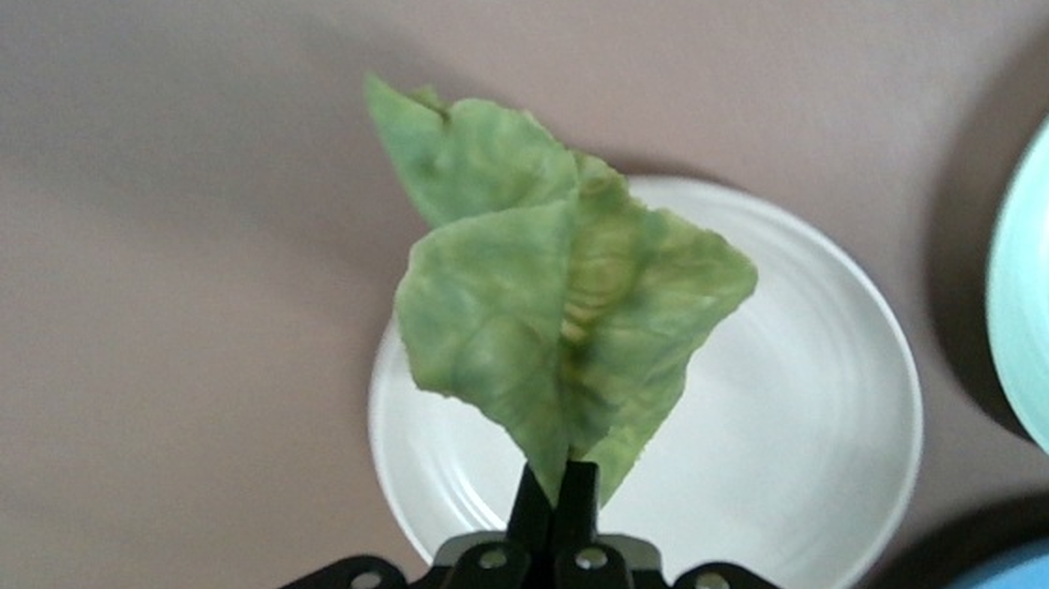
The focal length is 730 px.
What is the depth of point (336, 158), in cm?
25.9
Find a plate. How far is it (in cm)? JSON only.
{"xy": [777, 469], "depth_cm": 28.0}
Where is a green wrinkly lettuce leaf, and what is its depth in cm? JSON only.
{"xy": [560, 301], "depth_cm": 13.6}
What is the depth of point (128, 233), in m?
0.271
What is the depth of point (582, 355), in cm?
14.0
